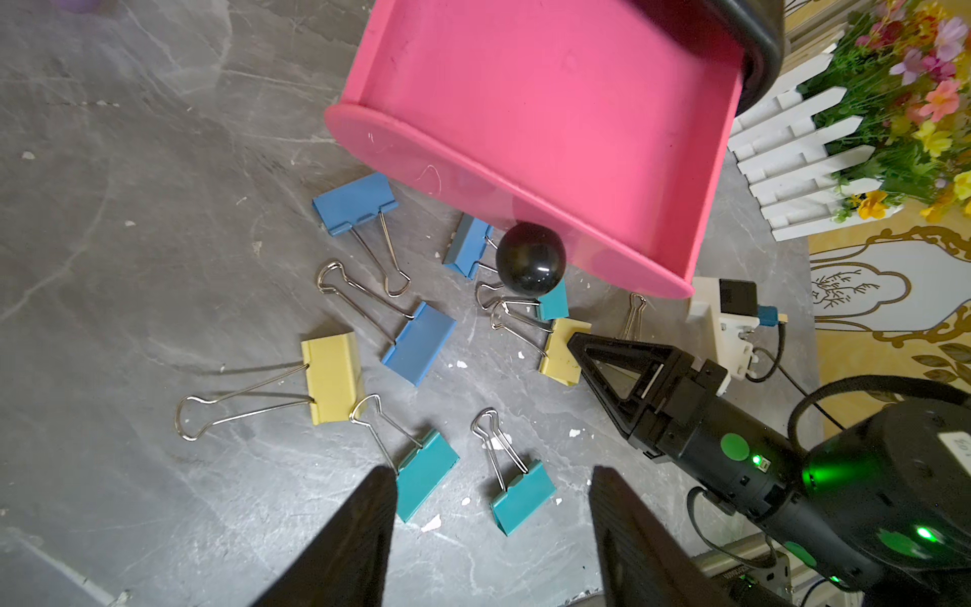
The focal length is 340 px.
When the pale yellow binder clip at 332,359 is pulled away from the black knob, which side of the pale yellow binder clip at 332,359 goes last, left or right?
right
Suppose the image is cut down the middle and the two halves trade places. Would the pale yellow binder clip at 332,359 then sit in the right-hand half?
yes
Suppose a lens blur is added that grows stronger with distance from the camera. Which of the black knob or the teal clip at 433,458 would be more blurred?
the teal clip
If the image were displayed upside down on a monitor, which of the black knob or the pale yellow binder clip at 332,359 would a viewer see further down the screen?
the black knob
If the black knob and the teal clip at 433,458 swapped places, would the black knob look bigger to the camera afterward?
no
